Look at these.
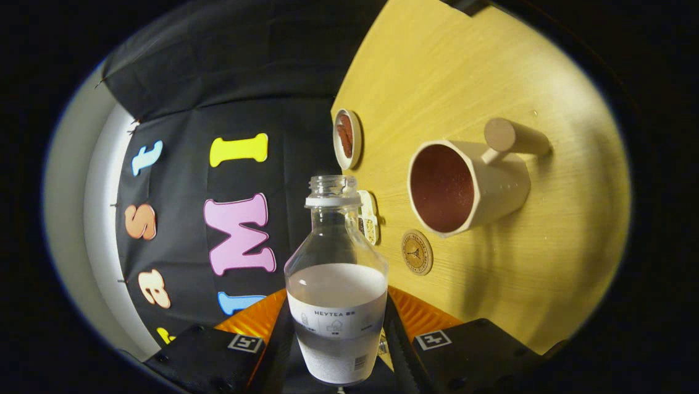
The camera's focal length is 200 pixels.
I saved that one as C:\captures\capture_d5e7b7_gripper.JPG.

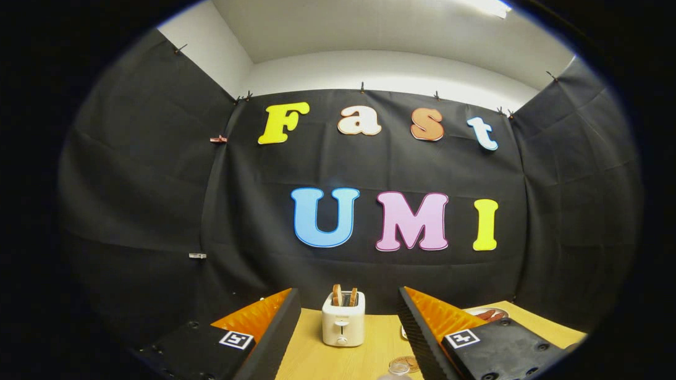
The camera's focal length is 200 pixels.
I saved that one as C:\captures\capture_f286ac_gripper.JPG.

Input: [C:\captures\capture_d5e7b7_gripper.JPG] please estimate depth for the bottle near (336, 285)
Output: 9.2 centimeters.
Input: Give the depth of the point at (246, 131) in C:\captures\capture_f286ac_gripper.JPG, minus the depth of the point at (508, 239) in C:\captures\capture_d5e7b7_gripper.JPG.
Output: 87.6 centimeters.
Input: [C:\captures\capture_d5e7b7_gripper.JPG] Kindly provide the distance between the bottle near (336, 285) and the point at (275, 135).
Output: 90.1 centimeters.
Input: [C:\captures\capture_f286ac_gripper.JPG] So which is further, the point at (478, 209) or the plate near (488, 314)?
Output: The point at (478, 209).
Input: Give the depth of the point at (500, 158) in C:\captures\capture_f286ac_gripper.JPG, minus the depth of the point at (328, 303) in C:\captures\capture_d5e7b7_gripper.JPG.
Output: 82.4 centimeters.
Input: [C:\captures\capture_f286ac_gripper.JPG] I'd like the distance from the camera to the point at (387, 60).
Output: 127.7 centimeters.
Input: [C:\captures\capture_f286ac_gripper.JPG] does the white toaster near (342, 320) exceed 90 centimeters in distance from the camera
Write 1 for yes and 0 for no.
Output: 0
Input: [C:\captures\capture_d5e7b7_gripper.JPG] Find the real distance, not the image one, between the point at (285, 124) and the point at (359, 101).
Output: 47.3 centimeters.
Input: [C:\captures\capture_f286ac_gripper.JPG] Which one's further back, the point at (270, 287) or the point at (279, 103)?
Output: The point at (279, 103).
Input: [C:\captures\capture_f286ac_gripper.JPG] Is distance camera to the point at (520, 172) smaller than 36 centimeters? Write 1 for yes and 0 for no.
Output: 0
